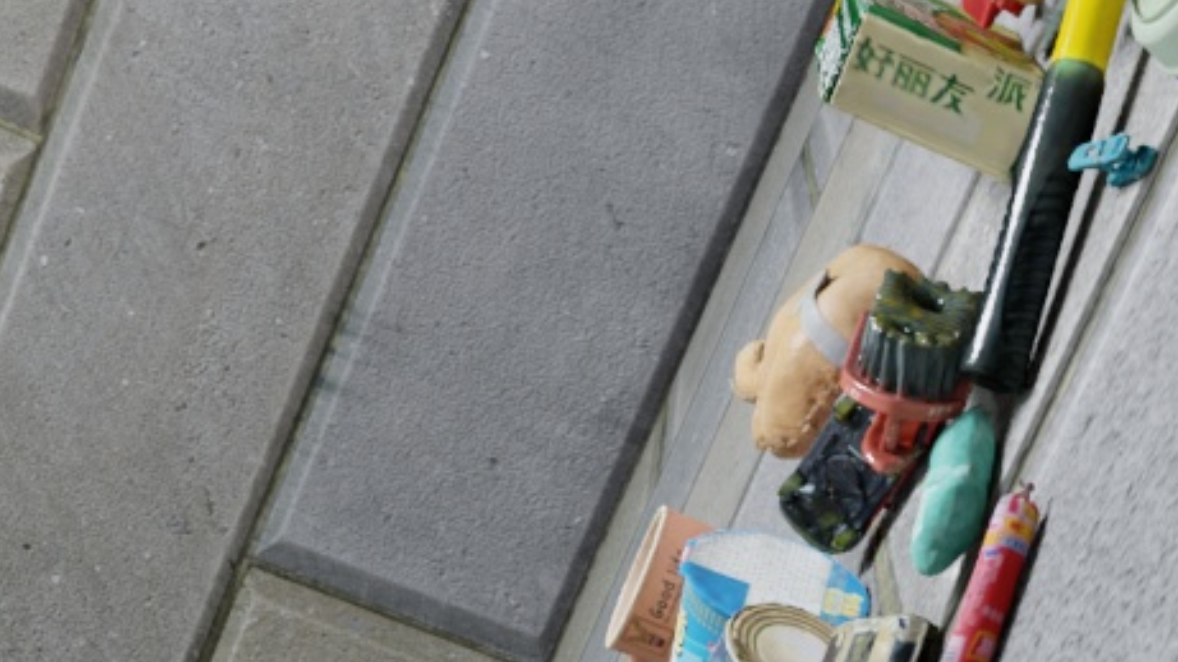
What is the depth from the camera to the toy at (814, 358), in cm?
138.1
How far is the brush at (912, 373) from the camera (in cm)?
109.6
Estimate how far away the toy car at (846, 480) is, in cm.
121.8
